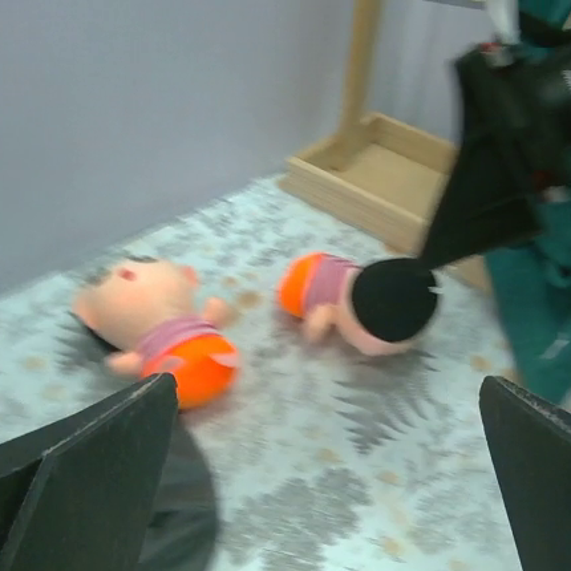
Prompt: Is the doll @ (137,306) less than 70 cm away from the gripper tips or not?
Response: yes

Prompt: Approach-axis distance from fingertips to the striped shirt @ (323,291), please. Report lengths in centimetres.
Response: 28.7 cm

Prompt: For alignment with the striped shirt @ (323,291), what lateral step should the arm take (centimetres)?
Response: 0.9 cm left

